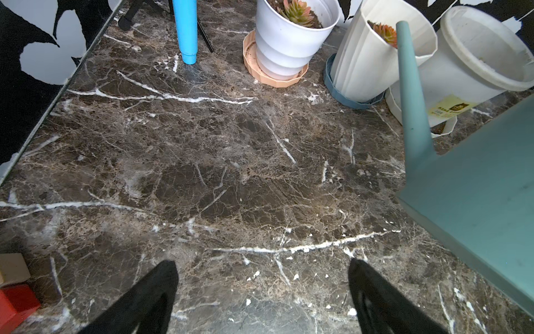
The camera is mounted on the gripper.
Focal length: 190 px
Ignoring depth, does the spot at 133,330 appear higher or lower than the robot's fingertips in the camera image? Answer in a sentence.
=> The spot at 133,330 is lower in the camera image.
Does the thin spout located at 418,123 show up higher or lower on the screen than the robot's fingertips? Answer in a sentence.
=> In the shot, the thin spout located at 418,123 appears higher than the robot's fingertips.
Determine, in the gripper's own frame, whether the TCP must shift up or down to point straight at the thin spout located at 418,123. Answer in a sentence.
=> In the end effector's frame, pointing straight at the thin spout located at 418,123 requires the gripper to move up.
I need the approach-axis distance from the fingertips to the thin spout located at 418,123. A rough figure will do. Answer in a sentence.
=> Depth-wise, along the approach, the thin spout located at 418,123 lies in front of the fingers by 0.12 meters.
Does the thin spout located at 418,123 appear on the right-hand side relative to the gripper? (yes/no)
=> Yes.
